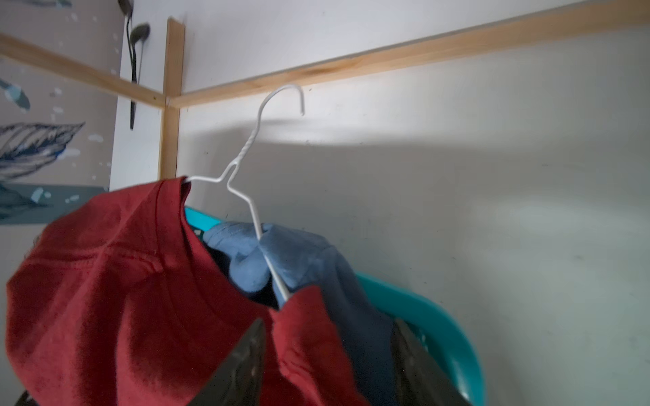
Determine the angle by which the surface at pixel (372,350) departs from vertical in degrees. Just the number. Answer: 50
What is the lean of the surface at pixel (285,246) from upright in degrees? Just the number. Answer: 38
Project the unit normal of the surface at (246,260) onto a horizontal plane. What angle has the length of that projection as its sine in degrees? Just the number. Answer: 12
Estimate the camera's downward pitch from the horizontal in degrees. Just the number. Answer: 61
